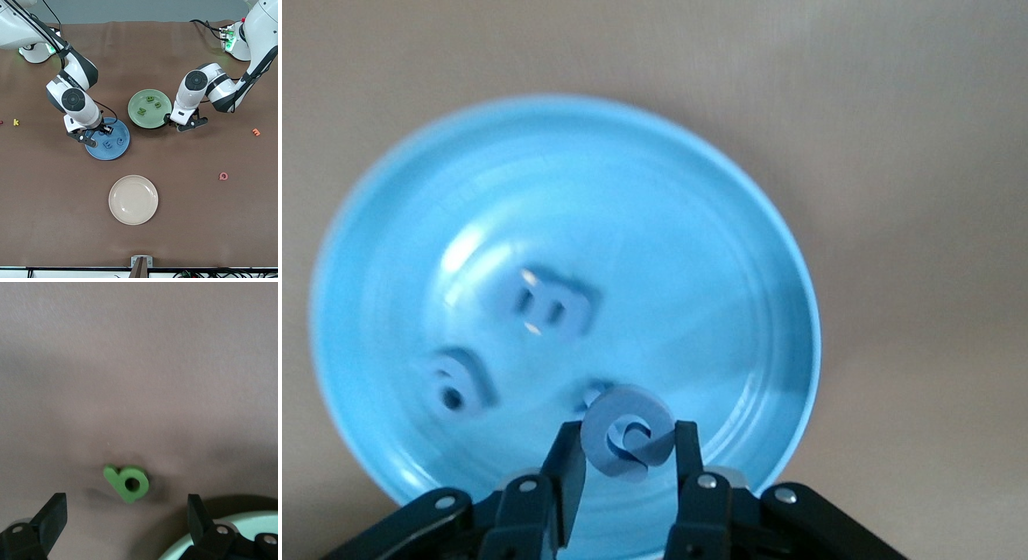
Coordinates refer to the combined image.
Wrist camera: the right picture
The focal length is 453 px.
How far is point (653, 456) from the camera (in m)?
0.148
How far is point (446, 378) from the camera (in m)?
0.196
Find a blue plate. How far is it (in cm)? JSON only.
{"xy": [773, 270], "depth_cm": 17.7}
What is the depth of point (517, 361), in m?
0.199
